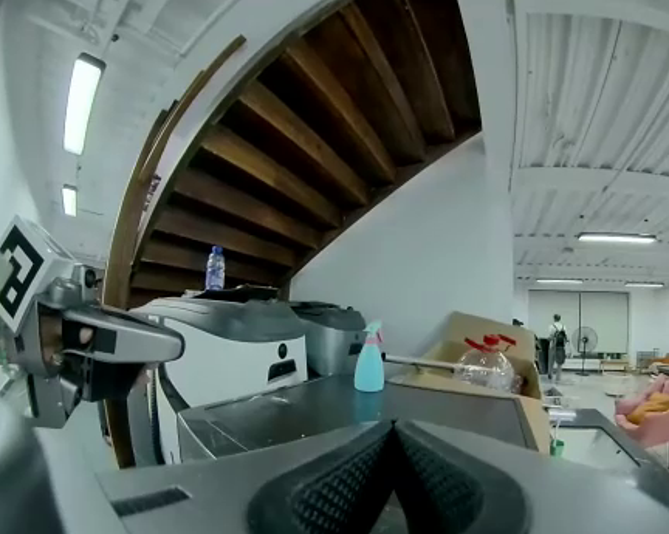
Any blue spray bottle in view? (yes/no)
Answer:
yes
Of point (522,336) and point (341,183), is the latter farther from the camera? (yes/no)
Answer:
yes
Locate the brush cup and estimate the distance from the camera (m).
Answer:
The camera can't see the brush cup from here.
